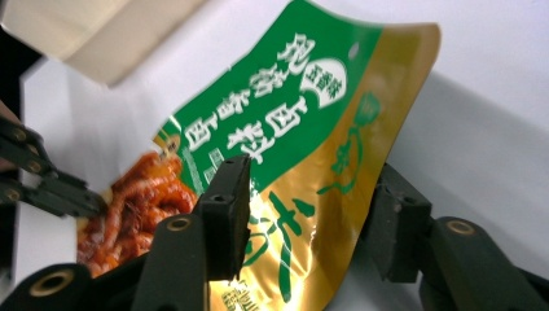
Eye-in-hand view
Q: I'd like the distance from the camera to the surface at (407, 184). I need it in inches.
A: 3.1 in
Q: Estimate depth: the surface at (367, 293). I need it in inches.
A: 4.4 in
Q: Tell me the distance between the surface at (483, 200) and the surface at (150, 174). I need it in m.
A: 0.180 m
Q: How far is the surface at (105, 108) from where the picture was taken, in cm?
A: 29.6 cm
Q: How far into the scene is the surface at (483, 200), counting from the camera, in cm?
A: 10.8 cm
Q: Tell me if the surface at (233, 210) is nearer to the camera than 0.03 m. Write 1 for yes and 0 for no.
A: 0
